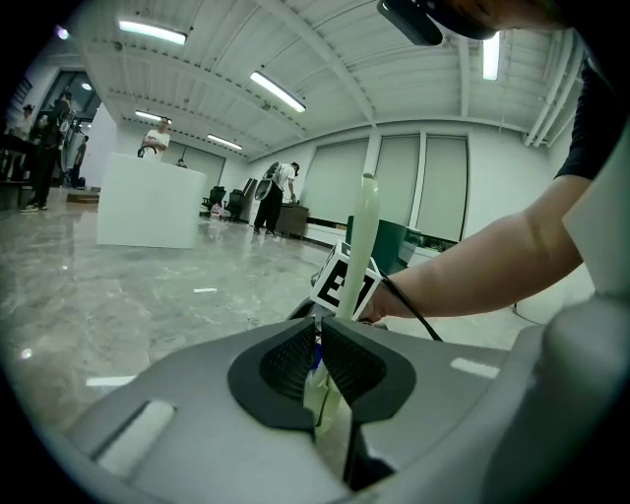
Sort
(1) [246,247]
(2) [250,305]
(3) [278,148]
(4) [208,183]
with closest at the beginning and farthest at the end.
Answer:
(2) [250,305] < (1) [246,247] < (3) [278,148] < (4) [208,183]

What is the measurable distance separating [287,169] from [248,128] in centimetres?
263.9

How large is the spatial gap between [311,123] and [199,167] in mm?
4529

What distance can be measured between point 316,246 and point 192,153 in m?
5.938

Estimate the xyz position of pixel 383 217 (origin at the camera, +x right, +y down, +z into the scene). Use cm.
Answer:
(118.9, -55.4, 254.4)

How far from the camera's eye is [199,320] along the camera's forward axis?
13.48 inches

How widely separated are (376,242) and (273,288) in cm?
84.3

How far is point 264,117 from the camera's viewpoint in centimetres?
293.9

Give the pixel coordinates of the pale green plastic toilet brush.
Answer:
(363,231)

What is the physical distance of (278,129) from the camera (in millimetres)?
3428

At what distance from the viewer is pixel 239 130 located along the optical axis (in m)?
3.561

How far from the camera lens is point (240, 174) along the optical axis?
5.428m

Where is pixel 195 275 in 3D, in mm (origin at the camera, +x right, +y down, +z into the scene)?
(-583, 132, 582)

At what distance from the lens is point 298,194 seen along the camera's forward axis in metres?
3.712

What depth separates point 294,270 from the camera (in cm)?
107.4

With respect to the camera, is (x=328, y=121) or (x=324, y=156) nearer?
(x=328, y=121)

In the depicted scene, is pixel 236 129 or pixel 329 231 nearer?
pixel 329 231

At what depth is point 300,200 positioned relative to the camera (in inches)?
146.03
